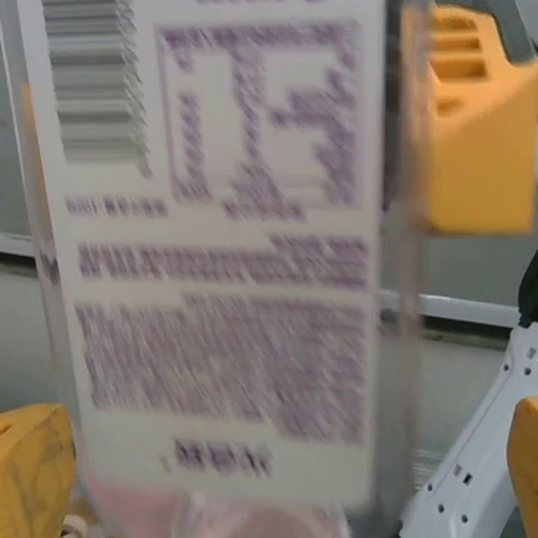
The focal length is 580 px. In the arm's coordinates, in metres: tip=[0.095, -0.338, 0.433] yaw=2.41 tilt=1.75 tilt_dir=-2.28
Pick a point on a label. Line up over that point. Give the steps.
Label: at (205, 59)
Spot straight below the gripper: (290, 430)
Gap right in the picture ≈ -0.018 m
Gap up in the picture ≈ 0.004 m
Picture right, in the arm's axes = (cos(yaw), sin(yaw)) = (cos(2.41), sin(2.41)) = (-0.744, 0.668)
Picture up, in the arm's axes = (-sin(yaw), cos(yaw)) = (-0.668, -0.744)
Move = gap right × picture right + gap up × picture up = -0.018 × (-0.744, 0.668) + 0.004 × (-0.668, -0.744) = (0.011, -0.015) m
New position = tip + move = (0.095, -0.338) + (0.011, -0.015) = (0.106, -0.353) m
Length of the move = √(0.011² + (-0.015)²) = 0.019 m
Lined up to begin with (within 0.02 m)? 0.019 < 0.02, so yes
